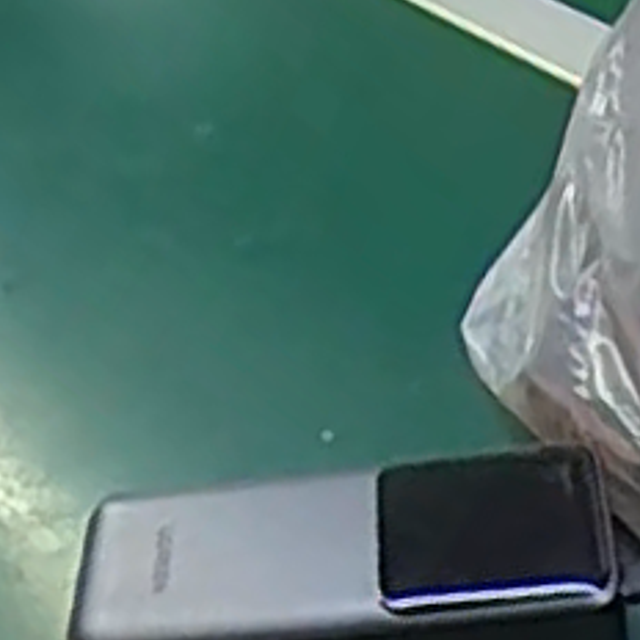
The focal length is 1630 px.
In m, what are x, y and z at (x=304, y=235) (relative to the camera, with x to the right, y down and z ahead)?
(-0.005, -0.030, 0.587)

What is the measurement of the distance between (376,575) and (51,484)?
0.508 ft

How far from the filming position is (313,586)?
0.394 meters

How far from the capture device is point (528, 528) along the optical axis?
0.396 meters

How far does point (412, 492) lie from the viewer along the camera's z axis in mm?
414

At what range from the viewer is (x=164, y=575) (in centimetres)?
40.3

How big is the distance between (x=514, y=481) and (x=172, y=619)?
8.9cm

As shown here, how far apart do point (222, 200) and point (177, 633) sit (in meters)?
0.244

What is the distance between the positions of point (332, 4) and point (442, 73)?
0.281ft

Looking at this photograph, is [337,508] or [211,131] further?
[211,131]

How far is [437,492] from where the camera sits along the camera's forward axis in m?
0.412

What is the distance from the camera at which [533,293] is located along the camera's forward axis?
1.631 feet

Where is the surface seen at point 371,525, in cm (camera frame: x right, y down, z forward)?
(1.3, 5.1, 40.6)

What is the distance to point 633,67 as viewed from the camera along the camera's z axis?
1.742 feet

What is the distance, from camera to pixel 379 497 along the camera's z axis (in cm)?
41.4

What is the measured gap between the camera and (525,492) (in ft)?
1.321

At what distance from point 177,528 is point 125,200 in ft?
0.746

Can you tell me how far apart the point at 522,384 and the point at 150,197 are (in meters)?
0.199

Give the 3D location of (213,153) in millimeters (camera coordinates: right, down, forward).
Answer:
(-41, -65, 638)
